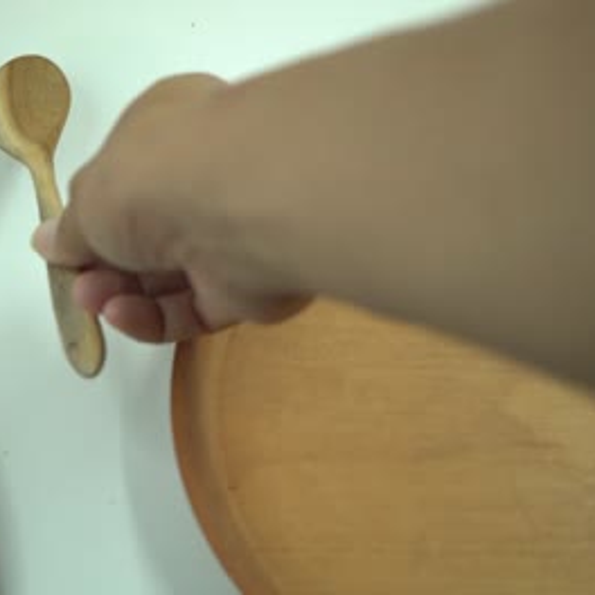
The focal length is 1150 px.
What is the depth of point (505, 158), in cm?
32.0
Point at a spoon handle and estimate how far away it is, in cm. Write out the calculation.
Position in the image: (61, 289)
Edges: (37, 161), (89, 377)
Size in pixels = √((89 - 37)² + (377 - 161)²) = 222 px
True size ≈ 10.5 cm
Depth = focal length × true size / size in pixels = 1150 × 10.5 / 222 = 54.4 cm
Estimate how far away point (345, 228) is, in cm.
33.9
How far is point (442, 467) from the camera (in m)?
0.57
